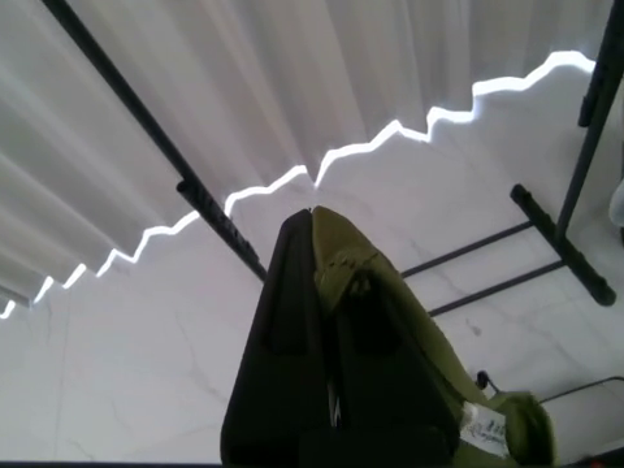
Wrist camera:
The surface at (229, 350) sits 1.34 metres from the camera.
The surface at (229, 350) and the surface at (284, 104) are 0.81 metres apart.
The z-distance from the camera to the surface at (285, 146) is 1.51 metres.
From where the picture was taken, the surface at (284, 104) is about 1.35 metres away.
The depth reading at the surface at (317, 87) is 1.37 metres.
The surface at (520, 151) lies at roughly 1.41 metres from the camera.
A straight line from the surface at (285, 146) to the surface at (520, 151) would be 0.77 metres long.
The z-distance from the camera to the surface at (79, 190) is 1.39 metres.
